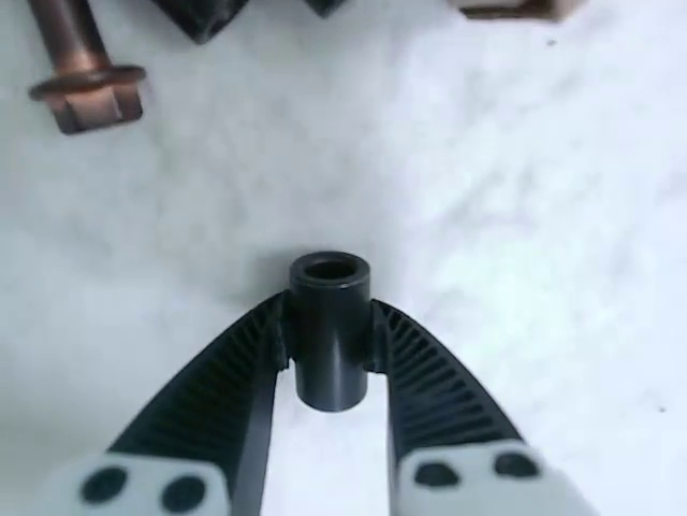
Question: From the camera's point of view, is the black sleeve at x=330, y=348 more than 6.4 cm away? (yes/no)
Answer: yes

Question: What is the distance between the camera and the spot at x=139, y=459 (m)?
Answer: Maybe 0.078 m.

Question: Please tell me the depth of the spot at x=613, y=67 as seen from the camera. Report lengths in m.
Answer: Its depth is about 0.117 m.

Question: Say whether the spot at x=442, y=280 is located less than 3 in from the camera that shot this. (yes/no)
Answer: no

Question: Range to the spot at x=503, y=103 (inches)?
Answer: 4.7 in or so.

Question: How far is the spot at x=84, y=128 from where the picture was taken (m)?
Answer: About 0.106 m from the camera.

